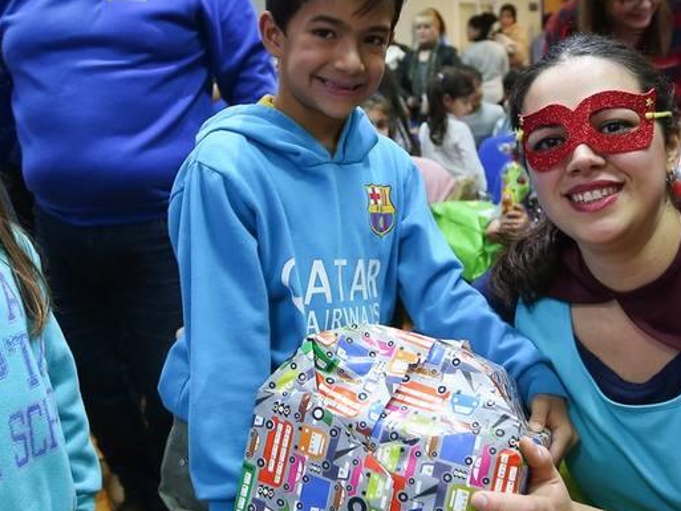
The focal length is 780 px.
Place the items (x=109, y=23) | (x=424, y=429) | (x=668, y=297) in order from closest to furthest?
(x=424, y=429), (x=668, y=297), (x=109, y=23)

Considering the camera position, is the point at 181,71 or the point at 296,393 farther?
the point at 181,71

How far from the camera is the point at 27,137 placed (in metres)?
2.06

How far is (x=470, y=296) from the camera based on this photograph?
130 cm

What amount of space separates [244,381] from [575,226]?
0.53 meters

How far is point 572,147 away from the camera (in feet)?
3.66

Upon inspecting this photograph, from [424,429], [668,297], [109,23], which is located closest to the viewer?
[424,429]

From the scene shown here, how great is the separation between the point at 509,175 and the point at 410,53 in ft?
10.9

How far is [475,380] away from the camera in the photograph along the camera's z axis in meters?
0.95

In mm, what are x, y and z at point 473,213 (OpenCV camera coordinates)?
(540, -182, 3281)

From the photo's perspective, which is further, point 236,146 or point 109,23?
point 109,23

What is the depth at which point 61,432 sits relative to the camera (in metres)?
1.29

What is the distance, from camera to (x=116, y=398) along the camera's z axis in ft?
7.72

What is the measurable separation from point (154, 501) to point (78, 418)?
4.09ft

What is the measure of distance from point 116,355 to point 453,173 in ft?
8.07

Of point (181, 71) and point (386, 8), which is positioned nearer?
point (386, 8)

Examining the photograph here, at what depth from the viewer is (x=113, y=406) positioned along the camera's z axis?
7.74 ft

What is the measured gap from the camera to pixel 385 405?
0.89 meters

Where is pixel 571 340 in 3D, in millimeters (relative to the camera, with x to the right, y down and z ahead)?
(349, 128, 1227)

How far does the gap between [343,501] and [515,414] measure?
0.22m

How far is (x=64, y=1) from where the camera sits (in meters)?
1.98

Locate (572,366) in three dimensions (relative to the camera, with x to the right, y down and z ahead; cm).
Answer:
(35, 17, 121)

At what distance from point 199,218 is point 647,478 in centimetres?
75
